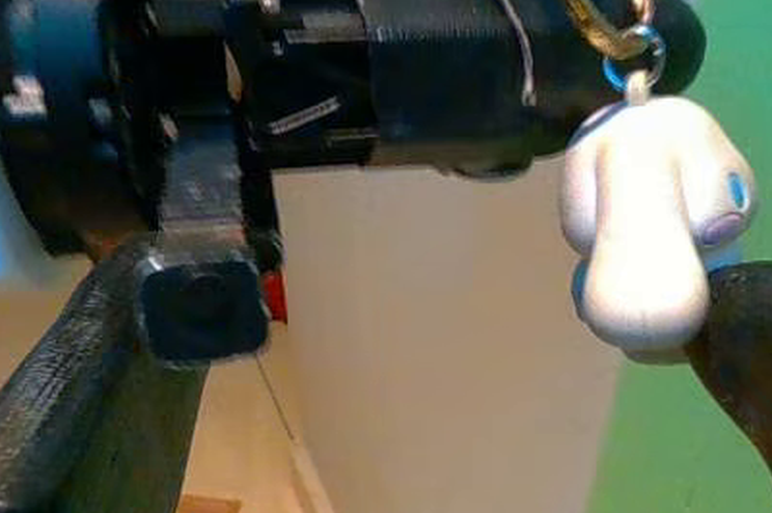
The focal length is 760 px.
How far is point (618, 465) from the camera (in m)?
0.32
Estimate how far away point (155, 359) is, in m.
0.08
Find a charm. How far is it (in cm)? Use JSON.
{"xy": [653, 232], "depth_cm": 9.5}
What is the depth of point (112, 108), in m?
0.10
